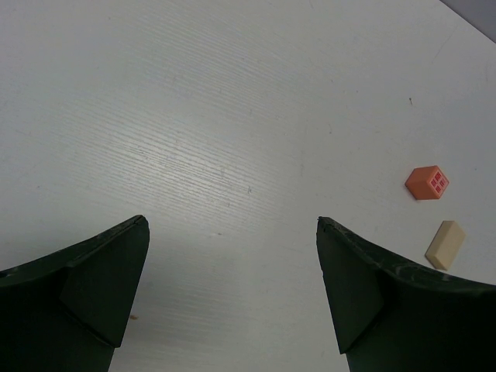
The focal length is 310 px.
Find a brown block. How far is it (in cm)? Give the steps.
Position in the image: (443, 249)
Edge pixels: (433, 238), (457, 250)
Span in the image = sqrt((457 - 433)^2 + (250 - 238)^2) = 27 px
True span: about 3.3 cm
Distance from the camera = focal length * true span / span in the image = 310 * 3.3 / 27 = 37.9 cm
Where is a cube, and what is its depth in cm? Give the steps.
Position in the image: (428, 182)
Edge pixels: (425, 166), (428, 199)
Span in the image = sqrt((428 - 425)^2 + (199 - 166)^2) = 33 px
True span: about 4.1 cm
Distance from the camera = focal length * true span / span in the image = 310 * 4.1 / 33 = 38.5 cm
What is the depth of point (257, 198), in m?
0.304
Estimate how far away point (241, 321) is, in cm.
29.0
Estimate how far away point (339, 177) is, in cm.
34.3
